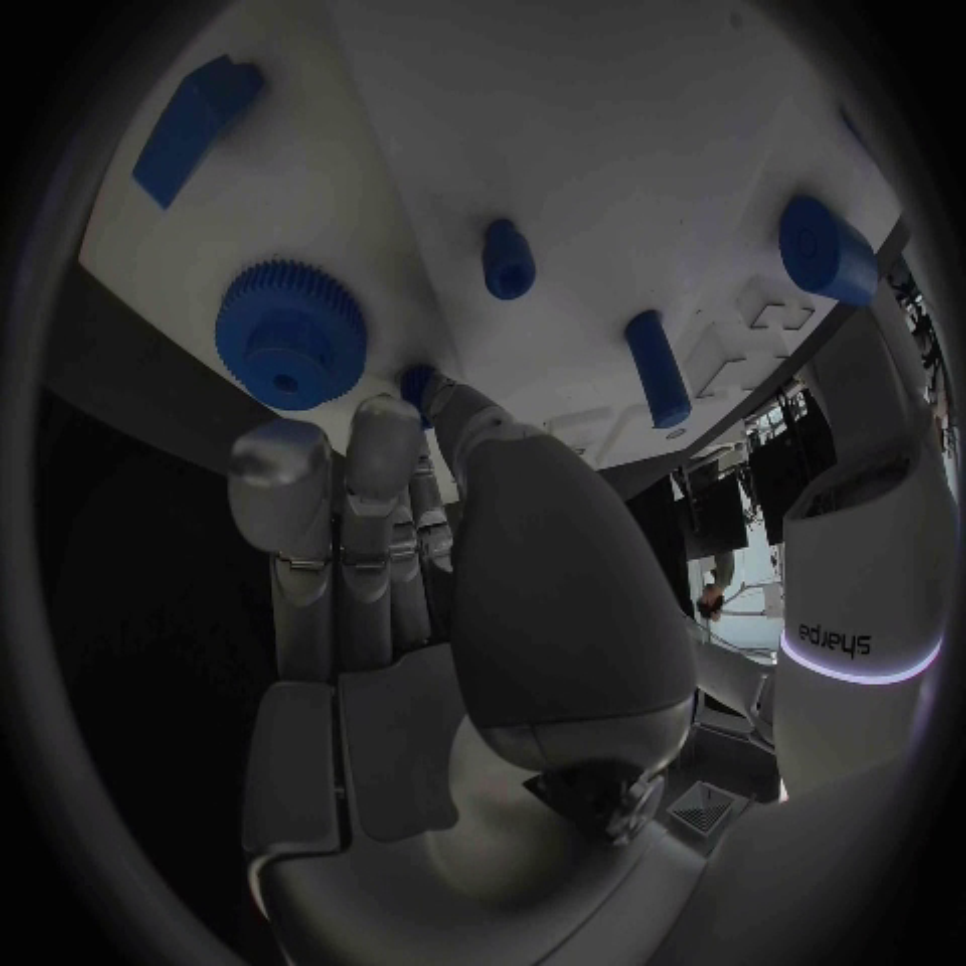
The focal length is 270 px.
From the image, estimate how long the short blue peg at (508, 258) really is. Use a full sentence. At full length, the short blue peg at (508, 258) measures close to 1.8 cm.
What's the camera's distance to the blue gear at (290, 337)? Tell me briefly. The blue gear at (290, 337) sits 7.2 cm from the camera.
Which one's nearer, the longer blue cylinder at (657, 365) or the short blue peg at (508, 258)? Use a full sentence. Of the longer blue cylinder at (657, 365) and the short blue peg at (508, 258), the lower depth value goes to the short blue peg.
